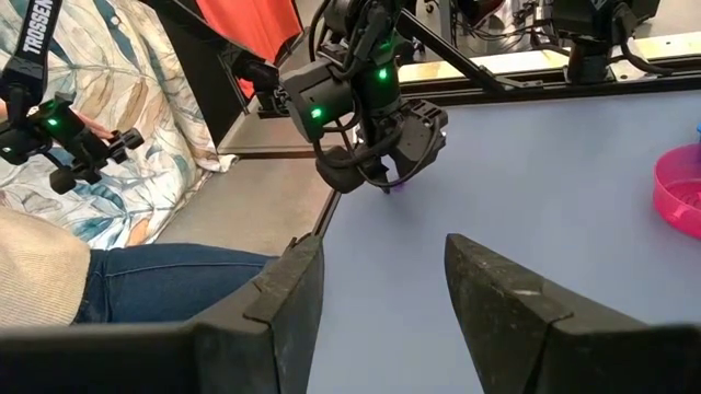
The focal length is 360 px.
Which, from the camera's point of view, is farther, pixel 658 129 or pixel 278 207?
pixel 278 207

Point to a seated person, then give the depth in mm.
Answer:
[133, 273], 664 mm

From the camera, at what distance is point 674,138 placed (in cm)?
46.8

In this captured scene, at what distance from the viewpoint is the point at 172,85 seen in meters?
1.891

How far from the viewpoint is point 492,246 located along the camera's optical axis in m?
0.421

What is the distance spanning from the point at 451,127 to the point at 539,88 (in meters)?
0.160

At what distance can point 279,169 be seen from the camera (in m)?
2.130

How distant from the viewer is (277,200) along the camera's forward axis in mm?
1905

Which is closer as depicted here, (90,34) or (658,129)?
(658,129)

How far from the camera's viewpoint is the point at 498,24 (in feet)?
7.909

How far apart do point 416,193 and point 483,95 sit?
259 millimetres

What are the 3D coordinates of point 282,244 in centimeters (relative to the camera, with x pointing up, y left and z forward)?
(-21.9, 31.3, 164.9)

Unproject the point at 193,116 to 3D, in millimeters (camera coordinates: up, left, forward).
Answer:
(457, 885, 2010)

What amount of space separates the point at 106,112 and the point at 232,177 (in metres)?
0.738

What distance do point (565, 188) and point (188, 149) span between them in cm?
200.2

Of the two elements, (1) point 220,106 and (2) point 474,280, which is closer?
(2) point 474,280

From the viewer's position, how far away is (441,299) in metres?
0.389

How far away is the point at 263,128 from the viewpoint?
2.609 metres
